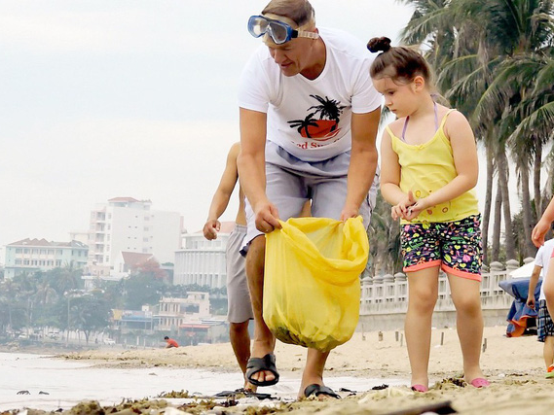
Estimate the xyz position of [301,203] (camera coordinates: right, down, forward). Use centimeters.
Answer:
(13, -2, 519)

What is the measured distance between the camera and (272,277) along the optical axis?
444cm

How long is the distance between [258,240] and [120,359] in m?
21.4

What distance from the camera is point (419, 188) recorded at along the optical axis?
4781 millimetres

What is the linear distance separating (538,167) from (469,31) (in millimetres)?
5723

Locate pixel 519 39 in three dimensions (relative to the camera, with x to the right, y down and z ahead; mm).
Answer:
(7680, -5336, 31099)

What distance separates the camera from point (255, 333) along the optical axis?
5184 mm

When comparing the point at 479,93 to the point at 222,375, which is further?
the point at 479,93

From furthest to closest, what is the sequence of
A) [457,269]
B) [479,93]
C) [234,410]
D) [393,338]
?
1. [479,93]
2. [393,338]
3. [457,269]
4. [234,410]

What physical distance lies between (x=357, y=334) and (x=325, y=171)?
28.1 m

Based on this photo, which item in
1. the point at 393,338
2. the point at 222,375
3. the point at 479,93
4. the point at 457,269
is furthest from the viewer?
the point at 479,93

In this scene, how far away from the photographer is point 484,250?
3989cm

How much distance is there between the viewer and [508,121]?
2945 centimetres

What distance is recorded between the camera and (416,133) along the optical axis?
489 centimetres

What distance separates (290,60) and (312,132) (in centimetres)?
47

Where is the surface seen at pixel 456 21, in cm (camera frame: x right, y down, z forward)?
(592, -615, 3247)

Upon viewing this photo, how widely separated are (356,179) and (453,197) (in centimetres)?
49

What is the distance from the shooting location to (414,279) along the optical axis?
4770mm

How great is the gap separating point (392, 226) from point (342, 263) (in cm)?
4553

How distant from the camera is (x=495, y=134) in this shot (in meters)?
30.9

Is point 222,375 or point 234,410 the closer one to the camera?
point 234,410

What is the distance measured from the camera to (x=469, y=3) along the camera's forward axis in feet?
101

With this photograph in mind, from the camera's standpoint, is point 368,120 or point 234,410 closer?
point 234,410
